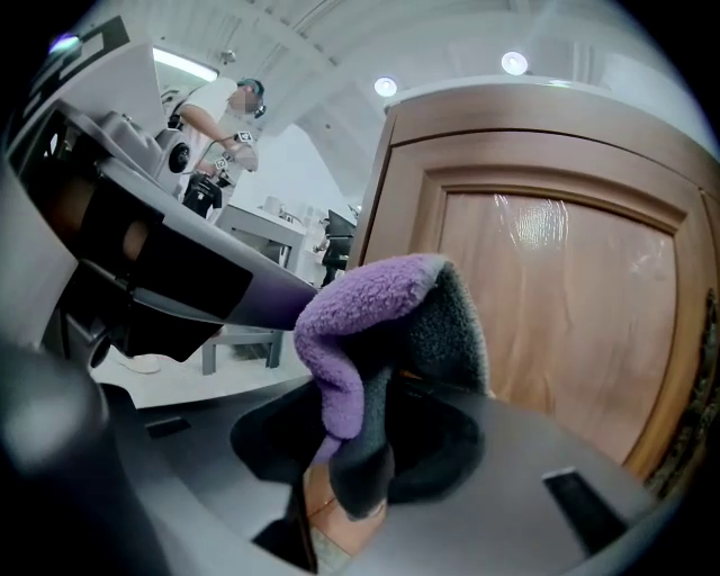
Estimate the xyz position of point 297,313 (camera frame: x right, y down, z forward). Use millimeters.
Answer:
(-30, 10, 78)

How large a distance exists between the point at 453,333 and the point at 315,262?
12.888ft

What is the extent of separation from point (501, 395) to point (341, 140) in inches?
233.68

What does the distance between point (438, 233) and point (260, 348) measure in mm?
1096

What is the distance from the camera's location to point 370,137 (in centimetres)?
382.9

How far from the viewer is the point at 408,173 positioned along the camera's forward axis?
11.1cm

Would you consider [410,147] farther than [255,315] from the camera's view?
Yes

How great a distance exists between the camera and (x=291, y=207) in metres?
3.058

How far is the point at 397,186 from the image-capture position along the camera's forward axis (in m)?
0.116

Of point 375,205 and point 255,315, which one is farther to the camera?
point 375,205

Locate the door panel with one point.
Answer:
(563, 315)

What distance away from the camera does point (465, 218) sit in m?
0.091

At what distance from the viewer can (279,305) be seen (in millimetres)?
68

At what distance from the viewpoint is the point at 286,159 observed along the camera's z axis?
8.529 ft

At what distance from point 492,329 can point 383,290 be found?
0.071 metres

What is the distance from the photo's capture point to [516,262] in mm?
72

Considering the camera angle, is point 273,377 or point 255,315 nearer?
point 255,315

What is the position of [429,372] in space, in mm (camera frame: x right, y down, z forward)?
(35, 42, 79)
